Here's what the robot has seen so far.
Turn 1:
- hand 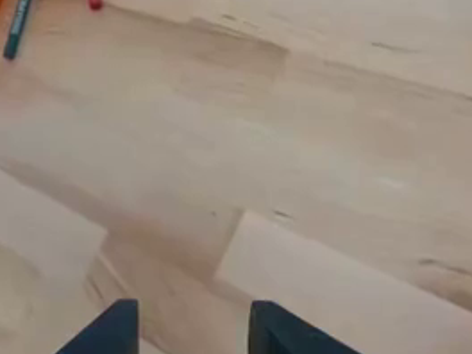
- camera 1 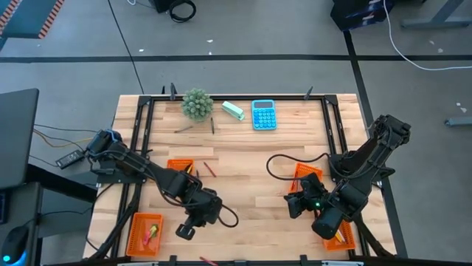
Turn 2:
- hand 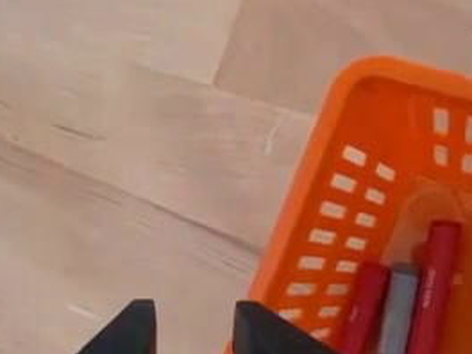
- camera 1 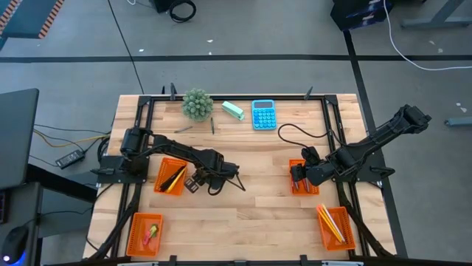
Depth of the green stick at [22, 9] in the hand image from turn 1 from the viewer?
0.437 meters.
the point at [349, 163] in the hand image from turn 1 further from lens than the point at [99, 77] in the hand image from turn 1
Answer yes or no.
No.
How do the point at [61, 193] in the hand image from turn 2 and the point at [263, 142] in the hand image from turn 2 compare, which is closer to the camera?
The point at [263, 142] in the hand image from turn 2.
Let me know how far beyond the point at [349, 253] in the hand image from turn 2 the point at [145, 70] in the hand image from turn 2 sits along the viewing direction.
0.055 meters.
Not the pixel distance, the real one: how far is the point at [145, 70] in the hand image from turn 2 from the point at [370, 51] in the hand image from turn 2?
0.081 meters.
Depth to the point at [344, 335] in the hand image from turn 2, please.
0.177 meters.
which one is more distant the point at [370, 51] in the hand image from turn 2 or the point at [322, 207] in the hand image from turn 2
The point at [370, 51] in the hand image from turn 2.
